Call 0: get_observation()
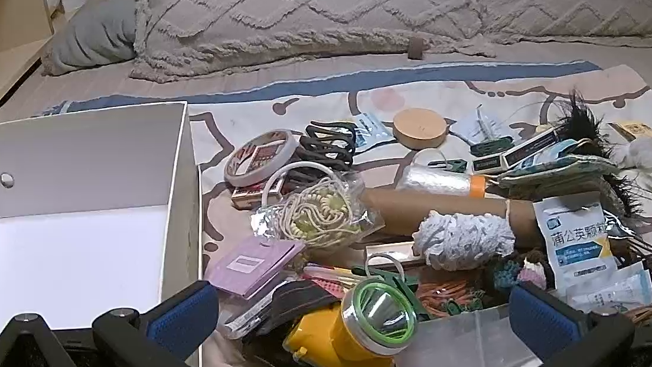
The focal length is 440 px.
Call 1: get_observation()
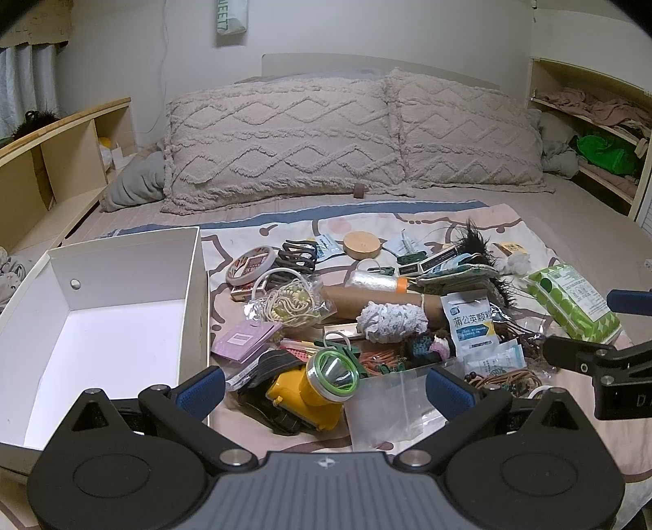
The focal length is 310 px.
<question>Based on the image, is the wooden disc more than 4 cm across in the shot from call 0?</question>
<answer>yes</answer>
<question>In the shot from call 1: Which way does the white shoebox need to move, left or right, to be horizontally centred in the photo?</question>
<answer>right</answer>
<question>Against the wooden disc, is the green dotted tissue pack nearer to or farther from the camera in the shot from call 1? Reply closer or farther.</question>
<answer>closer</answer>
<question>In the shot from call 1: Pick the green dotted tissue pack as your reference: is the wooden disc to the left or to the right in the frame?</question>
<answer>left</answer>
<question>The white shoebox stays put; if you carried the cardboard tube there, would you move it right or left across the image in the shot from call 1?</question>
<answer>left</answer>
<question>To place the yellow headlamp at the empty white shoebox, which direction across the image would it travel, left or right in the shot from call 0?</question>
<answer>left</answer>
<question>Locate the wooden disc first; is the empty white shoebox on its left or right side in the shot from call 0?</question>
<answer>left</answer>
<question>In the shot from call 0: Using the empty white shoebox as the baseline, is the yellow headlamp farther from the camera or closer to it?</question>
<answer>closer</answer>
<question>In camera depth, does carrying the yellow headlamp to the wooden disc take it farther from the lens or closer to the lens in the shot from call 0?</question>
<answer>farther</answer>
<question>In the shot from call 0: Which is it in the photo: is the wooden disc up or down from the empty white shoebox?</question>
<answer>up</answer>
